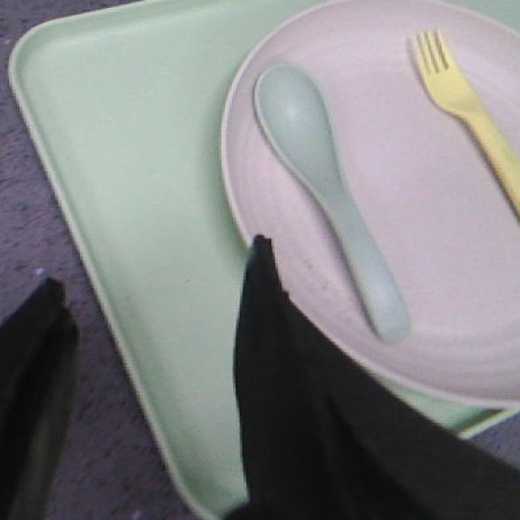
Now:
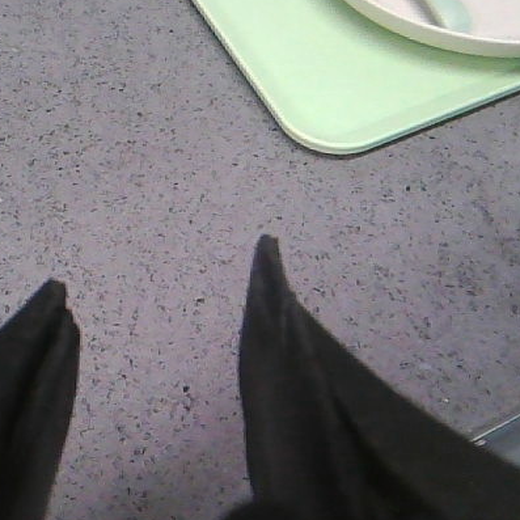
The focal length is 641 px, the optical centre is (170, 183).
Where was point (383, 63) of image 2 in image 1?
hidden
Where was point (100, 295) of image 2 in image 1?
out of view
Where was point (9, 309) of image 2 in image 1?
out of view
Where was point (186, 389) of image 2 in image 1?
out of view
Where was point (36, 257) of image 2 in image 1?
out of view
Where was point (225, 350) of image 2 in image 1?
out of view
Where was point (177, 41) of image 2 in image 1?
hidden
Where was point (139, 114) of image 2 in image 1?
out of view
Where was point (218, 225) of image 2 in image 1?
out of view
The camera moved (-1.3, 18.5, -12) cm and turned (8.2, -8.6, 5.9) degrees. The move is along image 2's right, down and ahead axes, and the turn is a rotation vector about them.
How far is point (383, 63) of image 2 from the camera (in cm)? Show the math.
In image 1: hidden, so can't triangulate
Depth ≈ 38.4 cm
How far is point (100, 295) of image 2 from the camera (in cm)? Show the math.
In image 1: out of view, so can't triangulate
Depth ≈ 30.5 cm
